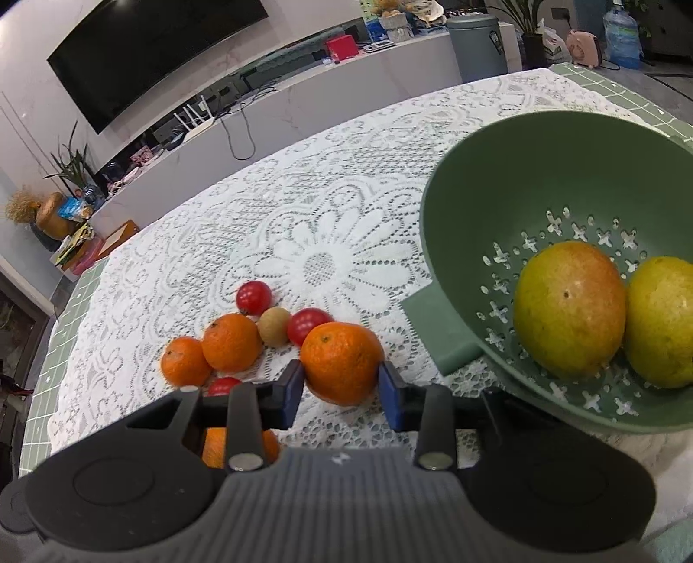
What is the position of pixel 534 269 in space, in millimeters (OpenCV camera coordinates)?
(90, -10, 132)

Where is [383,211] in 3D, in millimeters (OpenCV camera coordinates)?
(37, -70, 282)

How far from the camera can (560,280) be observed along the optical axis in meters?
0.116

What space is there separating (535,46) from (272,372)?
2070 mm

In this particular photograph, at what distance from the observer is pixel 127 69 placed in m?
1.169

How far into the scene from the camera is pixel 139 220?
5.671ft

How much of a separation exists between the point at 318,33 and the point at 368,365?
1.879 m

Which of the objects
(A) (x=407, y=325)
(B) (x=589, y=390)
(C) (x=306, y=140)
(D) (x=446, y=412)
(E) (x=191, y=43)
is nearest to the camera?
(D) (x=446, y=412)

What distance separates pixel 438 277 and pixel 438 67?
168.9 centimetres

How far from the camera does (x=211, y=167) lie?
156.9cm

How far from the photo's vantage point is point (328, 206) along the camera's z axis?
320mm

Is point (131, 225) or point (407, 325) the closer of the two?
point (407, 325)

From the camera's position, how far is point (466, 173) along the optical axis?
167 millimetres

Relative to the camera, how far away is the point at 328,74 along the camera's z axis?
1306 millimetres

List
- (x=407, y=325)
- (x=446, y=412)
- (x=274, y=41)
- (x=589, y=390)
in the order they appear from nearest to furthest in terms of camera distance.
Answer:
(x=446, y=412) → (x=589, y=390) → (x=407, y=325) → (x=274, y=41)

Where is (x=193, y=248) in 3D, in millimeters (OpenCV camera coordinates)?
(-191, -55, 387)

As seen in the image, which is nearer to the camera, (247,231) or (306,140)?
(247,231)

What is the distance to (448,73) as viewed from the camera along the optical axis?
132.1 centimetres

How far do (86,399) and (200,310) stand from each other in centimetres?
21.1

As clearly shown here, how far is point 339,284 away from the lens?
0.248 meters

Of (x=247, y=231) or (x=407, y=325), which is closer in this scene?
(x=407, y=325)

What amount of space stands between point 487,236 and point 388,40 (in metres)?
1.693

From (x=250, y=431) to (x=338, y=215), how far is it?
26.0 centimetres
